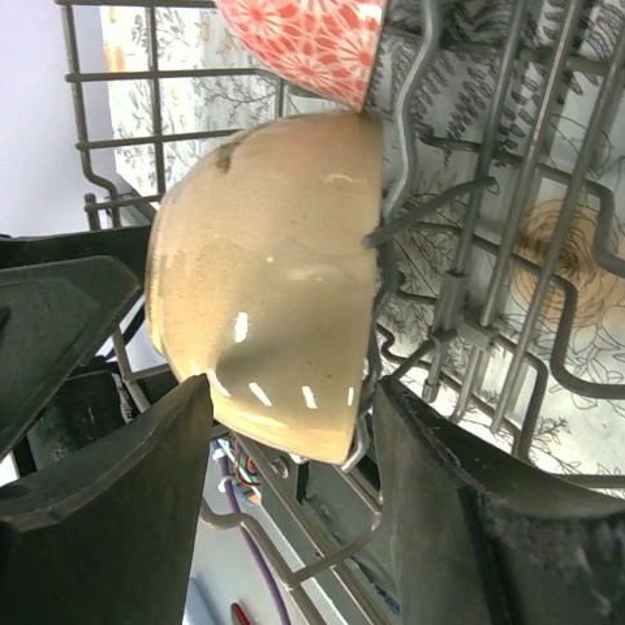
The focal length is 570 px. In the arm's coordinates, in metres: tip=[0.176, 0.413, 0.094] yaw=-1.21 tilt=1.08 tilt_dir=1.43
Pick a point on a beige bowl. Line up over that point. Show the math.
Beige bowl: pixel (259, 261)
Going straight down, the gripper lands at: (510, 315)
Offset right in the picture ≈ -0.010 m
Offset up in the picture ≈ 0.033 m
Picture right, in the arm's axes = (cos(yaw), sin(yaw)) = (cos(-1.21), sin(-1.21)) = (0.353, -0.936)
Picture up, in the arm's axes = (-sin(yaw), cos(yaw)) = (0.936, 0.353)
Move = offset right × picture right + offset up × picture up = -0.010 × (0.353, -0.936) + 0.033 × (0.936, 0.353) = (0.027, 0.021) m
Target = tip + move = (0.176, 0.413) + (0.027, 0.021) = (0.203, 0.434) m
Distance to move = √(0.027² + 0.021²) = 0.034 m
Lined up before the move (within 0.02 m)? 0.034 ≥ 0.02, so no
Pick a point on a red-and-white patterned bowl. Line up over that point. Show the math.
Red-and-white patterned bowl: pixel (314, 38)
Going straight down, the gripper lands at: (510, 315)
Offset right in the picture ≈ -0.001 m
Offset up in the picture ≈ 0.084 m
Picture right, in the arm's axes = (cos(yaw), sin(yaw)) = (cos(-1.21), sin(-1.21)) = (0.353, -0.936)
Picture up, in the arm's axes = (-sin(yaw), cos(yaw)) = (0.936, 0.353)
Move = offset right × picture right + offset up × picture up = -0.001 × (0.353, -0.936) + 0.084 × (0.936, 0.353) = (0.078, 0.031) m
Target = tip + move = (0.176, 0.413) + (0.078, 0.031) = (0.254, 0.444) m
Distance to move = √(0.078² + 0.031²) = 0.084 m
Lined up before the move (within 0.02 m)? 0.084 ≥ 0.02, so no
